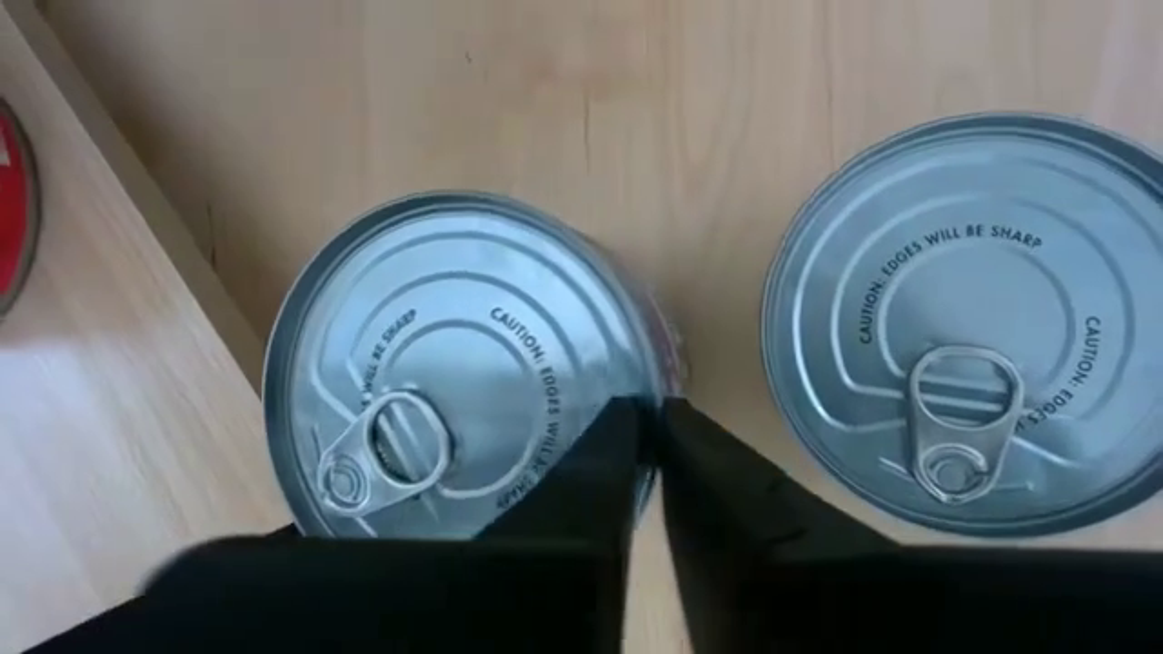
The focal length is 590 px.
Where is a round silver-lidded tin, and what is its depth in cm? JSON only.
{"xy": [964, 297], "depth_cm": 11.9}
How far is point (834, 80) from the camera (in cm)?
14.9
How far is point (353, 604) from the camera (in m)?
0.04
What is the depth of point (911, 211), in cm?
12.0
